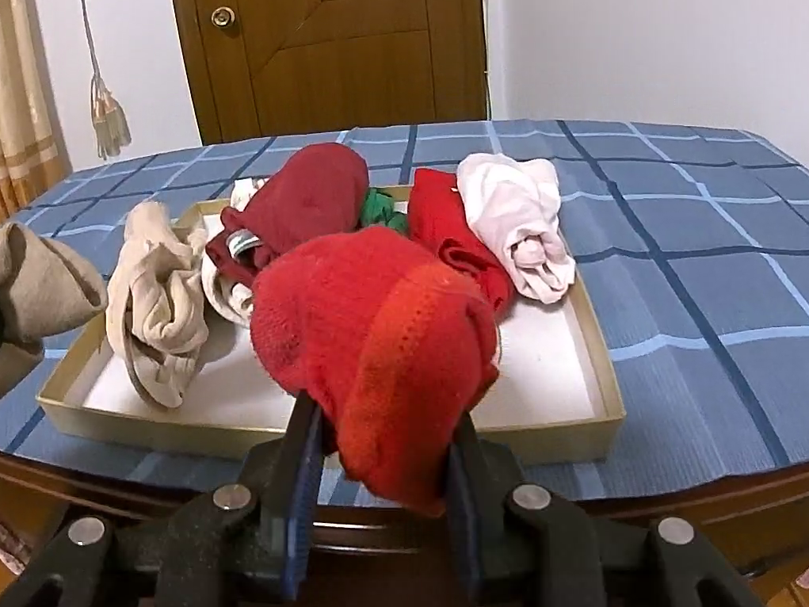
**To put the beige knitted garment seen at (156,327) where the bright red cloth seen at (359,320) is, should it go right or left in the photo?
(A) left
(B) right**
(B) right

**Is the bright red cloth seen at (359,320) more than 10 cm wide from edge to edge?
(A) No
(B) Yes**
(A) No

**Suppose the bright red cloth seen at (359,320) doesn't move. Would the beige knitted garment seen at (156,327) have to travel farther from the camera or closer to the camera to reach it?
(A) closer
(B) farther**
(A) closer

